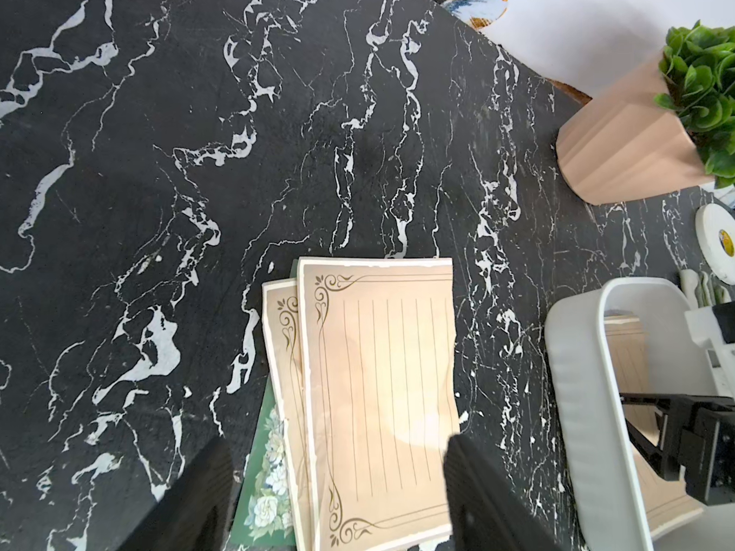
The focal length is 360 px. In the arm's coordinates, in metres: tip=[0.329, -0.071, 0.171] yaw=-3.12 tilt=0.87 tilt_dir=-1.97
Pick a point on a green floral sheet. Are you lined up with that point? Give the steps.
Green floral sheet: pixel (268, 473)
Going straight down, the gripper lands at: (232, 406)
Gap right in the image: about 0.025 m
Gap up in the image: about -0.039 m
Image right, in the arm's axes = (cos(yaw), sin(yaw)) = (cos(-3.12), sin(-3.12)) = (-1.000, -0.022)
Image up, in the arm's axes = (-sin(yaw), cos(yaw)) = (0.022, -1.000)
Move = gap right * image right + gap up * image up = 0.025 * (-1.000, -0.022) + (-0.039) * (0.022, -1.000) = (-0.026, 0.038) m
Goal = tip + move = (0.329, -0.071) + (-0.026, 0.038) = (0.303, -0.033) m
Length of the move = sqrt((-0.026)^2 + 0.038^2) = 0.046 m
Lined up (within 0.02 m)? 0.046 >= 0.02, so no
